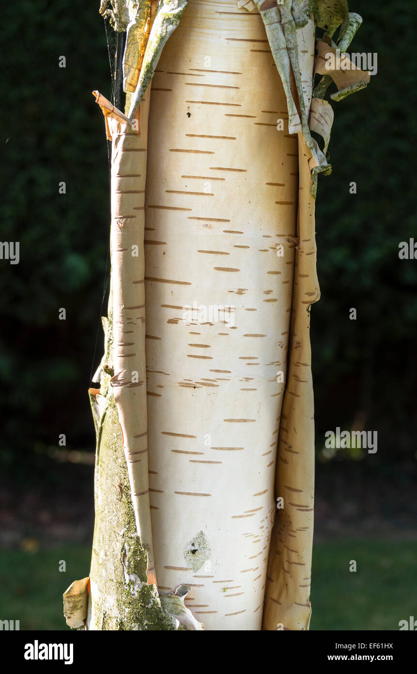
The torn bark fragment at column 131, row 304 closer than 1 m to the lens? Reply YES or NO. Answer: YES
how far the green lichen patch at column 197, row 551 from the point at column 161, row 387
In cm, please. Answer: Around 14.2 cm, point to point.
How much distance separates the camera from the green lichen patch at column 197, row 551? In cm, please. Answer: Somewhere near 82.9 cm.
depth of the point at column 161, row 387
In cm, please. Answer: Estimated at 82.6 cm.
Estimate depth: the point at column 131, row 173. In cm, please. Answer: Depth: 79.3 cm.
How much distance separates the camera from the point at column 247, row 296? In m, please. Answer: Close to 0.819 m.
